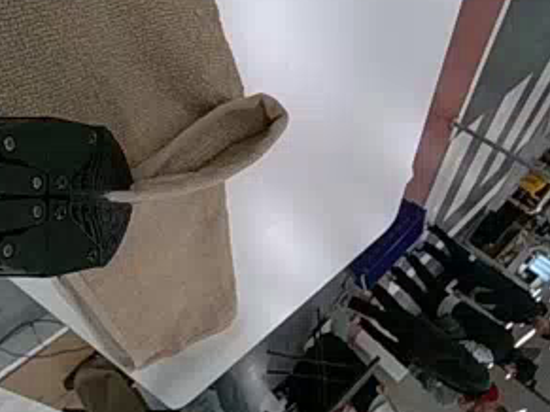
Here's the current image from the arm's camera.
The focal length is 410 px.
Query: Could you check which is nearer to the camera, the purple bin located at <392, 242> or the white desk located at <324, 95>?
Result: the white desk
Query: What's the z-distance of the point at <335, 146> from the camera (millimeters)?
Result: roughly 533 millimeters
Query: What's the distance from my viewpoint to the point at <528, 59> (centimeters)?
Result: roughly 369.3 centimeters
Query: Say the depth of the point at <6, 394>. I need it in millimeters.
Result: roughly 1546 millimeters
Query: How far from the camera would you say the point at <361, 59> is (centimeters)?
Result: roughly 45.3 centimeters
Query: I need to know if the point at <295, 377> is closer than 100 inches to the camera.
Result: no
